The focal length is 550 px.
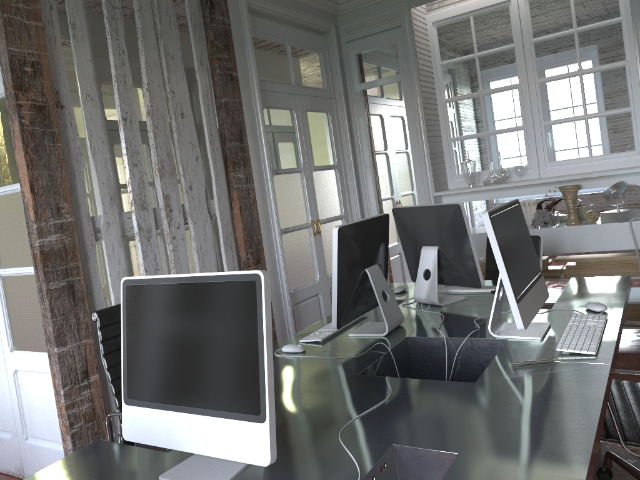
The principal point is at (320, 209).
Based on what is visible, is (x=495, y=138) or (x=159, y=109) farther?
(x=495, y=138)

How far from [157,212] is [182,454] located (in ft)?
5.40

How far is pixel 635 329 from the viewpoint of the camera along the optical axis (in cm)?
411

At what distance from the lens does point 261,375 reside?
120 cm

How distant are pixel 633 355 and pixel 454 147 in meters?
2.02

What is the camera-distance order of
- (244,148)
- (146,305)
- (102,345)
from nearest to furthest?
(146,305), (102,345), (244,148)

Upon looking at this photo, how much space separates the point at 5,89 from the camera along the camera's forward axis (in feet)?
7.49

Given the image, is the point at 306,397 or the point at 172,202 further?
the point at 172,202

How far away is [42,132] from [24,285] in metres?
0.98

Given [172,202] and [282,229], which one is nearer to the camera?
[172,202]

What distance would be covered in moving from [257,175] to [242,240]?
448mm

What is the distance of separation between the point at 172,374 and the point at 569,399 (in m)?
1.03

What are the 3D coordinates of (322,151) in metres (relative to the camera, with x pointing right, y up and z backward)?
(0.02, 0.45, -4.37)

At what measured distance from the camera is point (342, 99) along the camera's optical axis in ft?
15.0

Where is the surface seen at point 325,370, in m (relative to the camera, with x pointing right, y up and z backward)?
(0.02, -0.57, -1.96)

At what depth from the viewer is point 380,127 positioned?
17.5ft

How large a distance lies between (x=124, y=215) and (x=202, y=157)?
2.67 metres

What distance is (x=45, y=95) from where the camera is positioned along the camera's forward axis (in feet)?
7.78

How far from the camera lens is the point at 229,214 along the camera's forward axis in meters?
3.35

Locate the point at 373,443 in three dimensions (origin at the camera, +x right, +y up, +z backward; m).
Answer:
(0.13, -0.58, -1.37)

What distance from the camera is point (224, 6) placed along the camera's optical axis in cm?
343

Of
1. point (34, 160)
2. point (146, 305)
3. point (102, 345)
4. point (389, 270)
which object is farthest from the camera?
point (389, 270)

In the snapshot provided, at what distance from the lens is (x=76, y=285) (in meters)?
2.40
